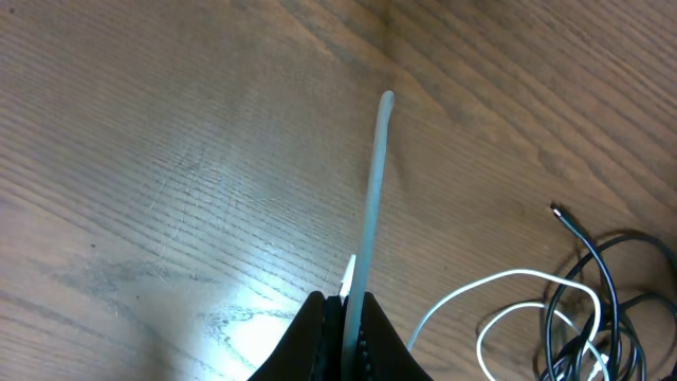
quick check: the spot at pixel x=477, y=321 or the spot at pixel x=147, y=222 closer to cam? The spot at pixel x=147, y=222.
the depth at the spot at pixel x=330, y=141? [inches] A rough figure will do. 9 inches.
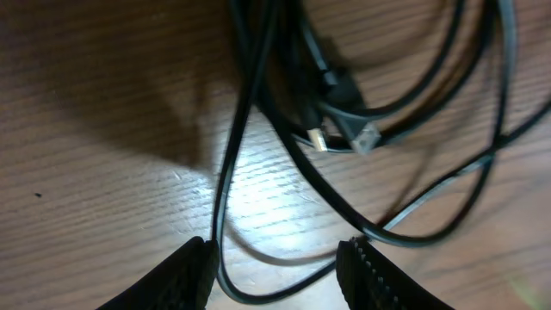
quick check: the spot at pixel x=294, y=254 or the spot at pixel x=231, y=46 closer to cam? The spot at pixel x=231, y=46.
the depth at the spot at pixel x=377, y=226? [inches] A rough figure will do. 6 inches.
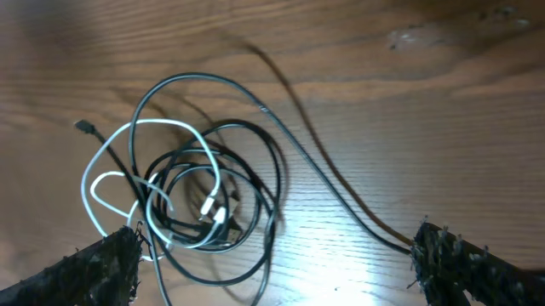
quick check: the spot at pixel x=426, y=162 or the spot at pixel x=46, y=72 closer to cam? The spot at pixel x=426, y=162.
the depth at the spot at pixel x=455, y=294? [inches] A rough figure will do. 3 inches.
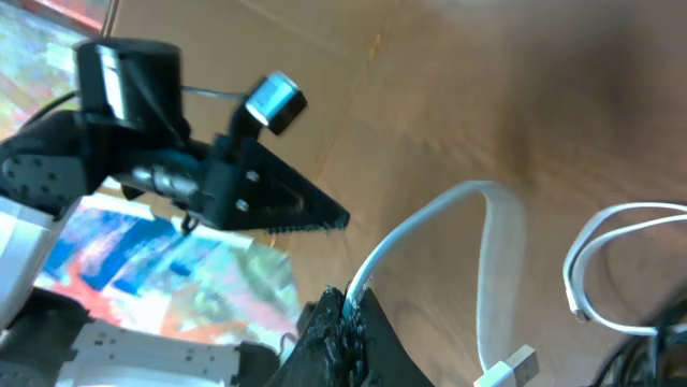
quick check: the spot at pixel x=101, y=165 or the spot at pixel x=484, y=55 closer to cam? The spot at pixel x=101, y=165.
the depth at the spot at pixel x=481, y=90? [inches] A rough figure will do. 18 inches.
